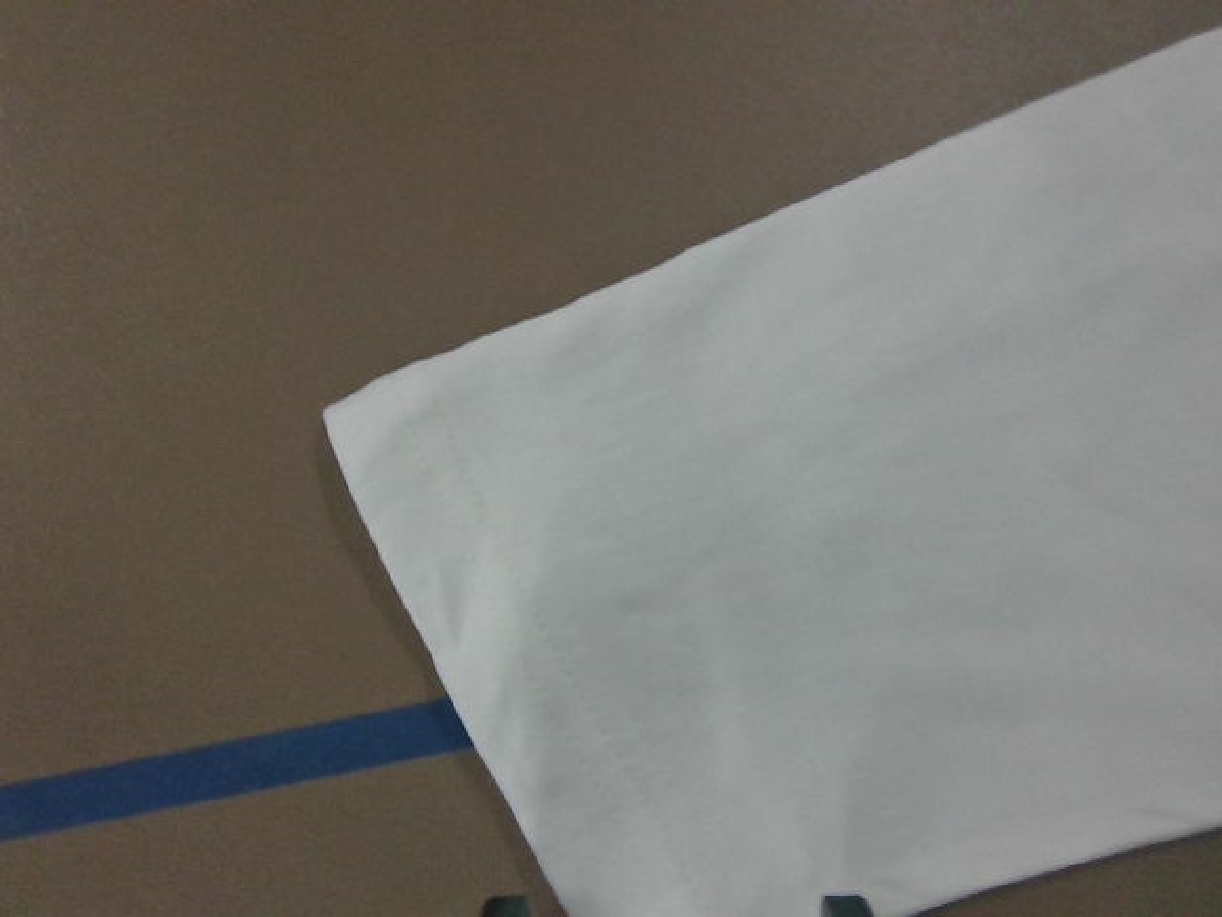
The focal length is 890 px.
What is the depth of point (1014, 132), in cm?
19.2
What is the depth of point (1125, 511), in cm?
17.9
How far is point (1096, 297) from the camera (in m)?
0.186
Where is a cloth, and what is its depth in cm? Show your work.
Pixel: (799, 549)
Edges: (767, 217), (1040, 871)
Span in pixels = √((1040 - 767)² + (871 - 217)²) = 709 px
Actual span ≈ 13.9 cm
Distance = focal length × actual span / span in pixels = 890 × 13.9 / 709 = 17.4 cm
